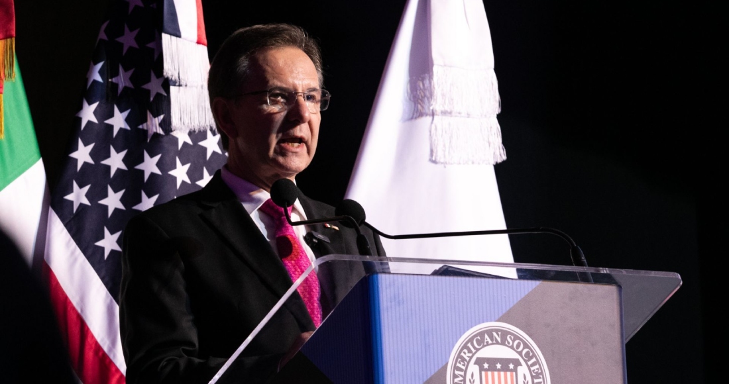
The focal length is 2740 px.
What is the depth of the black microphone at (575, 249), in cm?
376.7
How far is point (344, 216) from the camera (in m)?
3.81
